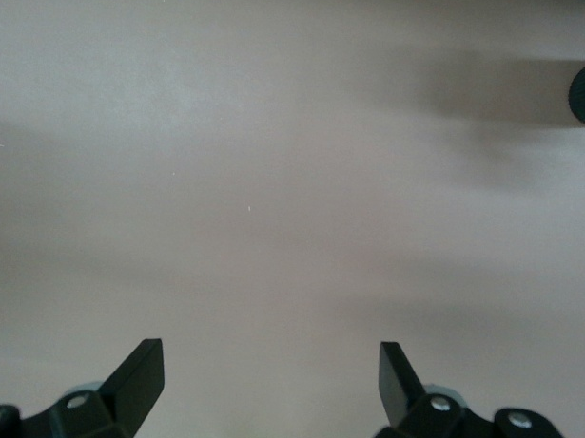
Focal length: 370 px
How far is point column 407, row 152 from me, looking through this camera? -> Roughly 556 millimetres from the viewpoint.
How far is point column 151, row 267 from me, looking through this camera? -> Roughly 609 millimetres from the viewpoint.
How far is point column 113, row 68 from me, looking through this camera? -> Roughly 560 millimetres from the viewpoint.
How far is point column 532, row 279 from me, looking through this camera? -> Roughly 576 millimetres from the viewpoint.
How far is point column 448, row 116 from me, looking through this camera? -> Roughly 543 millimetres from the viewpoint.
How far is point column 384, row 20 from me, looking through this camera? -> Roughly 526 millimetres from the viewpoint.
